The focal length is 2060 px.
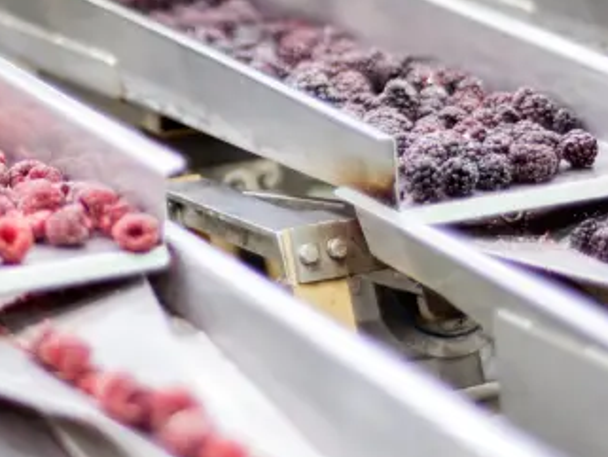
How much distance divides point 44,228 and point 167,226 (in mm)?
137

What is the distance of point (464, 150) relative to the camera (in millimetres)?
2487

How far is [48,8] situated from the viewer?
10.2 feet

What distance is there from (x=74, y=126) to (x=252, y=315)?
452 millimetres

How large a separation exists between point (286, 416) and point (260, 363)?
73 mm

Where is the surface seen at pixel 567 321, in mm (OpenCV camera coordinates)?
(262, 92, 2084)

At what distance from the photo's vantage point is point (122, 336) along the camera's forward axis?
7.04ft

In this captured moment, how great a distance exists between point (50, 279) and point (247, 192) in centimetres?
49

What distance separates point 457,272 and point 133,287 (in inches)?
13.9

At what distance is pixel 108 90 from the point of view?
300cm

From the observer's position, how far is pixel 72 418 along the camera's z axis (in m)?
2.00

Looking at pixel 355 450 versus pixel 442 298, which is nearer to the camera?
pixel 355 450

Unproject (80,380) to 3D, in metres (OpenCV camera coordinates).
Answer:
(-0.22, 0.15, 2.06)

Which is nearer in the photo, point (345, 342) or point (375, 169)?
point (345, 342)

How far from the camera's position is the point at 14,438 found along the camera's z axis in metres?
2.02

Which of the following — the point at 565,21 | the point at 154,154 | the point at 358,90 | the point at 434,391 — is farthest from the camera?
the point at 565,21

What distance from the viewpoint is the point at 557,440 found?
2038 millimetres

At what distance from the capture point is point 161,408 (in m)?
1.96

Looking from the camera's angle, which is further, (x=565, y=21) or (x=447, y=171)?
(x=565, y=21)

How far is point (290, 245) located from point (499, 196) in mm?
260

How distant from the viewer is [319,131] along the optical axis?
2.53 m

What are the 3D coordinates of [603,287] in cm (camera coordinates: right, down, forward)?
(33, 6, 230)

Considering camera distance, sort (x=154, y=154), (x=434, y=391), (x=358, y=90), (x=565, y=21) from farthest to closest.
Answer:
1. (x=565, y=21)
2. (x=358, y=90)
3. (x=154, y=154)
4. (x=434, y=391)
